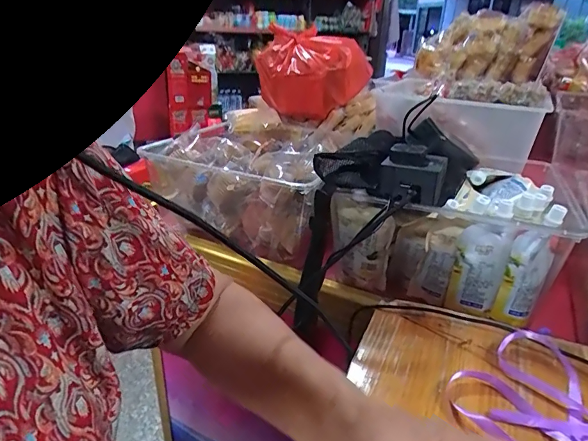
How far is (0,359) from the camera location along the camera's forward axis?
207 millimetres

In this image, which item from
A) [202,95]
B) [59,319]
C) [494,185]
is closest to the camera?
[59,319]

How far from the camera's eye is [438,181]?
486 mm

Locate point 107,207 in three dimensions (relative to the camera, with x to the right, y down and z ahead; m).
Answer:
(-0.120, -0.008, 0.268)

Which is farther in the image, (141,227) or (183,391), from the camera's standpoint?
(183,391)

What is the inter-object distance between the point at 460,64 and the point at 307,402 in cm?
91.9

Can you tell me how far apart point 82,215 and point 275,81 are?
0.632 m

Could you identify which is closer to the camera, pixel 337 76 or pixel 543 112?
pixel 543 112

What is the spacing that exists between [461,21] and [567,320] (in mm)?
761

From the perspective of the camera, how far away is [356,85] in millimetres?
871

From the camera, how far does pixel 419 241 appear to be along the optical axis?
532mm

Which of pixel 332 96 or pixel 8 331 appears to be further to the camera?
pixel 332 96

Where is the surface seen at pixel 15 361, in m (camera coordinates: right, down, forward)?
(-0.142, 0.072, 0.213)

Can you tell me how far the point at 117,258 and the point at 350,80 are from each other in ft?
2.282

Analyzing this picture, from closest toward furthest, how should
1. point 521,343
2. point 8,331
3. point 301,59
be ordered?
point 8,331, point 521,343, point 301,59

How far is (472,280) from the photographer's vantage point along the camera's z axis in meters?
0.499

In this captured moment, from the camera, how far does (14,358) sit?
0.697 ft

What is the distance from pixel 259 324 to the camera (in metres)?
0.330

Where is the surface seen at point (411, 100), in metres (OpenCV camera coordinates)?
(0.223, -0.228, 0.792)

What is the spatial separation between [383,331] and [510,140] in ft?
1.747

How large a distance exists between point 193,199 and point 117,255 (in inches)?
15.56

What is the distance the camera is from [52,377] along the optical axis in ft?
0.746

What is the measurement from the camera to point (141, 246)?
28.5 cm
